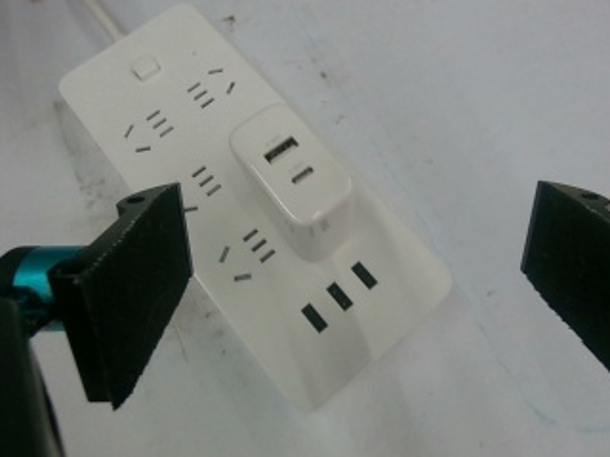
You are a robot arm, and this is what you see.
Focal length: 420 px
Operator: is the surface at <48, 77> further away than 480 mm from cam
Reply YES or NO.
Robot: NO
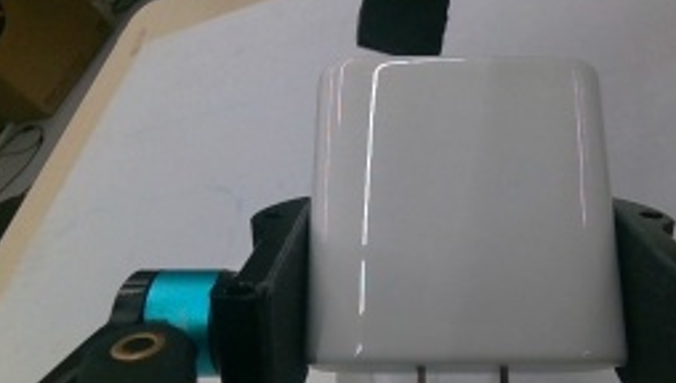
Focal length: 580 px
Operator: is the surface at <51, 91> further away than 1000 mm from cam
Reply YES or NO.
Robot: YES
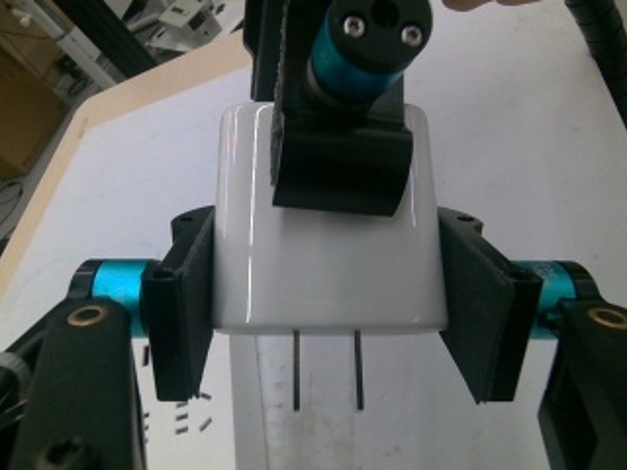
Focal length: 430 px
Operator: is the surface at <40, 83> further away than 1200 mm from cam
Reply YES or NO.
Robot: YES
